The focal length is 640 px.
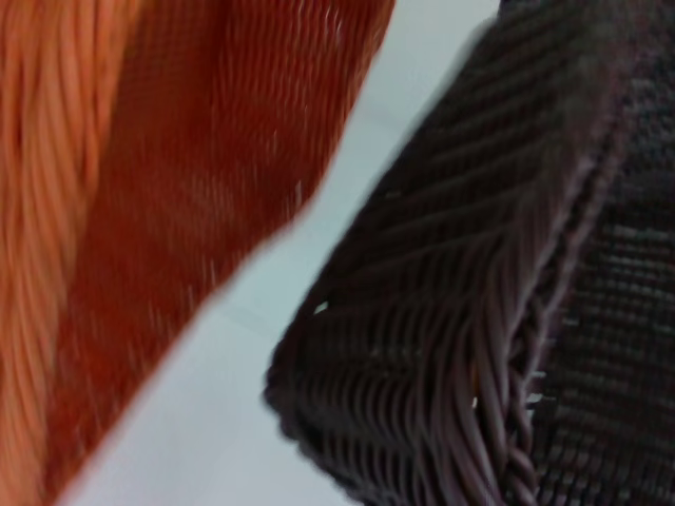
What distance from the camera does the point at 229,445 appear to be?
58.5 cm

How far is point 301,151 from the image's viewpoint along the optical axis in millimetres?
380

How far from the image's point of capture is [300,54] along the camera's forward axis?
1.177 ft

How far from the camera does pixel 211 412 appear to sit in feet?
1.94

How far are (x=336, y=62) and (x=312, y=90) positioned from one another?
21 mm

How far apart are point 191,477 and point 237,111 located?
353mm

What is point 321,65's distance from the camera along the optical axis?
0.36m

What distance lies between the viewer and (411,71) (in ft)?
2.38

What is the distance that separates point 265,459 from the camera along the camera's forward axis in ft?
1.94

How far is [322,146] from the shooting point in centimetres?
38.0

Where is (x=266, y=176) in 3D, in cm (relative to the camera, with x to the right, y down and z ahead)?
(-4.6, -4.6, 37.5)

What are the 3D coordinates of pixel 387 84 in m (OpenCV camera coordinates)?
(0.048, -0.190, 0.716)

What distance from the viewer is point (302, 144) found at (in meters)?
0.38

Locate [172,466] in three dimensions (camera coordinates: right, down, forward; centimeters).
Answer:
(-15.2, 18.7, 56.7)
